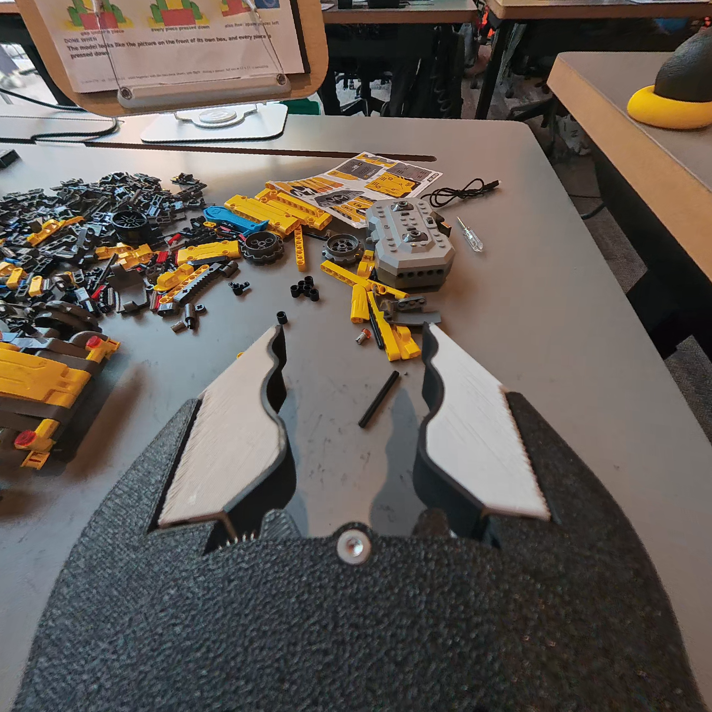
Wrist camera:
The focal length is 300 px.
How far does the thin black axle at <379, 398> sit from the grey battery box at <410, 244>?
5.0 inches.
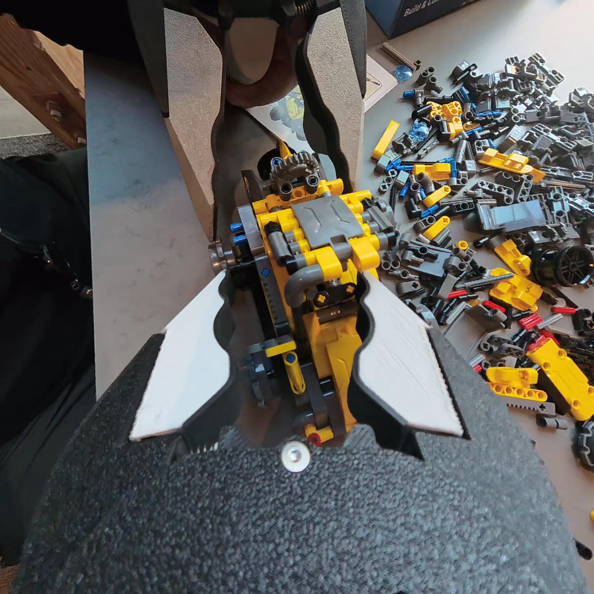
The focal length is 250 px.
How far does the dark blue box at <434, 16> sit from the spot at pixel <170, 495>?
15.8 inches.
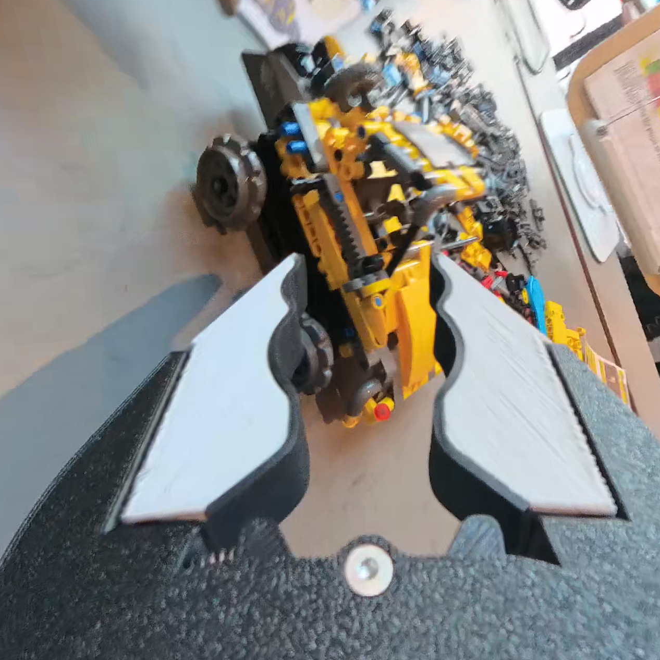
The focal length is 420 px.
How far does the vehicle at <357, 191> sit from the spot at pixel <575, 491>?
6.2 inches.
